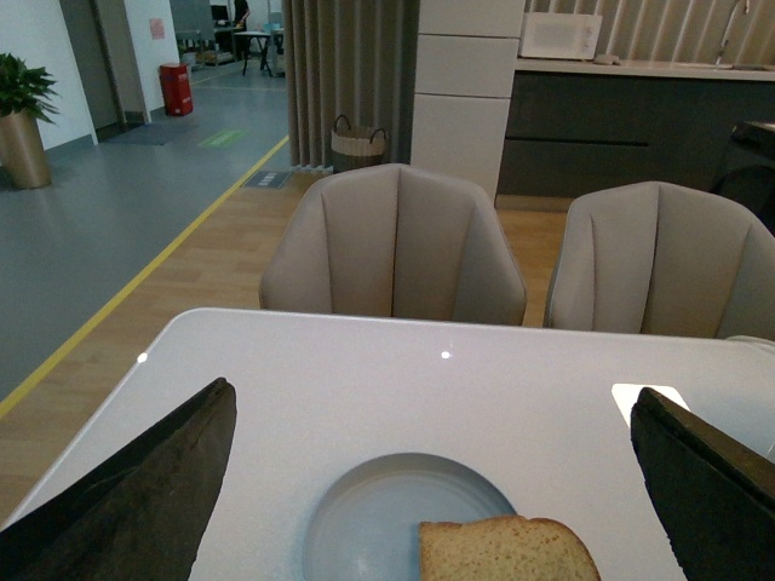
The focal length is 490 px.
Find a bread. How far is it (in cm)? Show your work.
Location: (510, 551)
Edges: (419, 548), (585, 548)
Size in pixels = 585 − 419 = 166 px
Physical size ≈ 13.5 cm
Distance from the camera = focal length × physical size ÷ size in pixels = 490 × 13.5 ÷ 166 = 39.8 cm
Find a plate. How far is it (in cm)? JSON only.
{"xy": [375, 519], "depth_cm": 45.5}
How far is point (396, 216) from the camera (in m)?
0.906
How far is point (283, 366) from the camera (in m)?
0.677
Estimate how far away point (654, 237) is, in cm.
88.5
